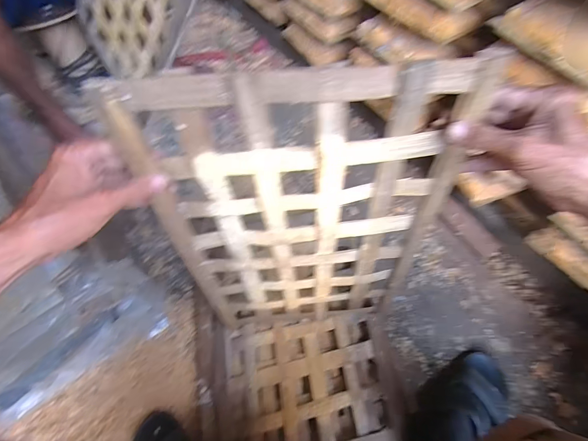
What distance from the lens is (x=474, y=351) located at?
68.1 centimetres

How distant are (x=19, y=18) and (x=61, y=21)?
110mm

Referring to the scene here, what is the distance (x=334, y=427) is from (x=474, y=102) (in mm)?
600

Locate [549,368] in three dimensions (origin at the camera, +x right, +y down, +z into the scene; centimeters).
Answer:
(52.3, 30.1, 65.4)

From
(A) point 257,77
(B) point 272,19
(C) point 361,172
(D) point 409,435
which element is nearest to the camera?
(A) point 257,77

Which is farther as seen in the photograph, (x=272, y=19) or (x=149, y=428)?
(x=272, y=19)

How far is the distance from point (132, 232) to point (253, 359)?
47.1cm

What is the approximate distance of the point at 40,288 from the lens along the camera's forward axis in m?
0.43

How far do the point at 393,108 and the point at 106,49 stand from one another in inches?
31.12

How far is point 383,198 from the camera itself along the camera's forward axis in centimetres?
39.2

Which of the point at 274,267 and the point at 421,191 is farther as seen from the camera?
the point at 274,267

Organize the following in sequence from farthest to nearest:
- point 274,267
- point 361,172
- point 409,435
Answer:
point 409,435 → point 274,267 → point 361,172

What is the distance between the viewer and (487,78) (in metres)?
0.27

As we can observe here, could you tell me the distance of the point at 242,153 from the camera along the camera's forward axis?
32.3 cm

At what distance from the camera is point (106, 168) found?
0.32 meters

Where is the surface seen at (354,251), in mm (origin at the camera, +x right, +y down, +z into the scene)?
(92, 46, 484)

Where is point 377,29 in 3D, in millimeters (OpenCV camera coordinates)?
(187, -427, 715)

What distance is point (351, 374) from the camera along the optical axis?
0.64m

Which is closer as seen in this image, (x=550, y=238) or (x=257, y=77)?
(x=257, y=77)

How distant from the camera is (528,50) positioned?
1.622 feet

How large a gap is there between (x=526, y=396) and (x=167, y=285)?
2.602 ft

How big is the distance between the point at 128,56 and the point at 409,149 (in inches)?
27.73

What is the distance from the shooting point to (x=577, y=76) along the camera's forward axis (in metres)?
0.46
